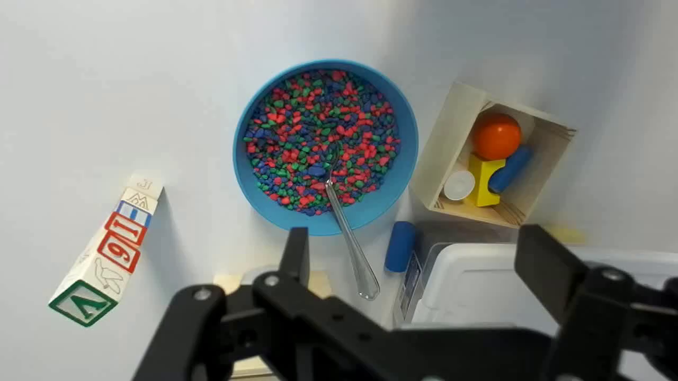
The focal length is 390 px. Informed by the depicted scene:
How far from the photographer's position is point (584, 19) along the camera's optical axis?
1.394 ft

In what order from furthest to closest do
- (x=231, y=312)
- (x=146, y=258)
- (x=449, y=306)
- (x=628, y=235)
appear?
(x=628, y=235) → (x=146, y=258) → (x=449, y=306) → (x=231, y=312)

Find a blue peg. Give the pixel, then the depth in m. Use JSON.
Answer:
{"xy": [510, 168], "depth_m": 0.452}

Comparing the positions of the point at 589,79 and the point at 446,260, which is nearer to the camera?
the point at 446,260

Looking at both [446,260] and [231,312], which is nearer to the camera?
[231,312]

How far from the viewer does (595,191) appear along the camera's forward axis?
21.45 inches

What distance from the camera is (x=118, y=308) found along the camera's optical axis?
479mm

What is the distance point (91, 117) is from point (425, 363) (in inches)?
16.04

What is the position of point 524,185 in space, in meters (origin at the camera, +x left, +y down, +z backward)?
(-0.219, -0.010, -0.465)

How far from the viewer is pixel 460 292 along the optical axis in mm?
401

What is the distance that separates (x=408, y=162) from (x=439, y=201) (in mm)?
69

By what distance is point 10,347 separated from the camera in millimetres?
478

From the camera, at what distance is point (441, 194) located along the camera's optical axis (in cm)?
45.1

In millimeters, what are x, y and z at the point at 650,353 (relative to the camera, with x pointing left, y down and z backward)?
(-91, 47, -115)

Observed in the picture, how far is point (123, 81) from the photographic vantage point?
364 mm

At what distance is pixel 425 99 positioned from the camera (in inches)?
16.97

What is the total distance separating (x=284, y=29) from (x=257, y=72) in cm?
4.8

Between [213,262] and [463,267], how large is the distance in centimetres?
29.2
